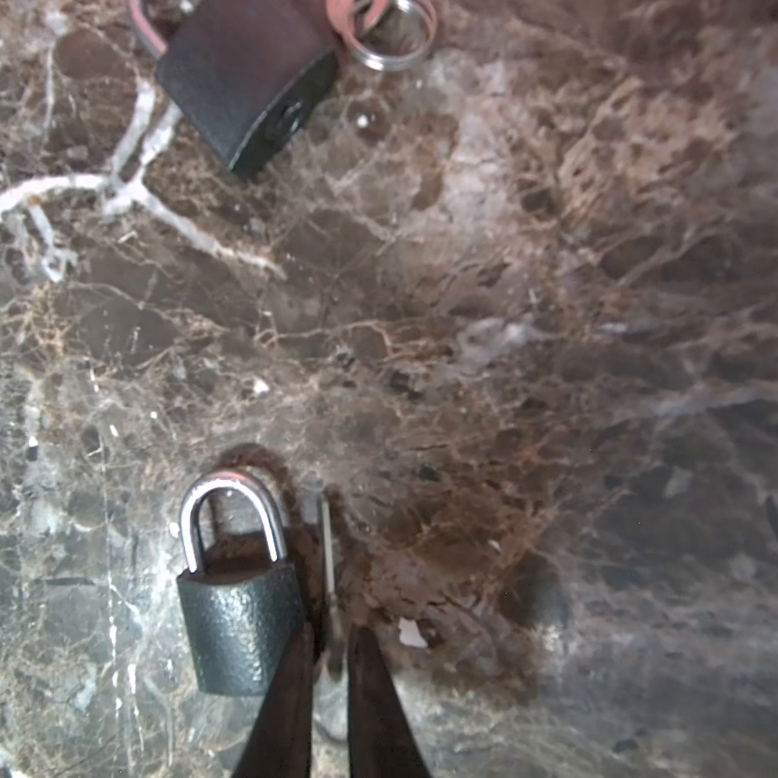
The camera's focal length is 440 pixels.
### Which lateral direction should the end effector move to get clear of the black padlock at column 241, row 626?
right

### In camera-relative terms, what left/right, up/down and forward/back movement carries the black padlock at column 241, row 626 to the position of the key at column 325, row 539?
right by 0.8 inches, up by 0.7 inches and forward by 0.3 inches

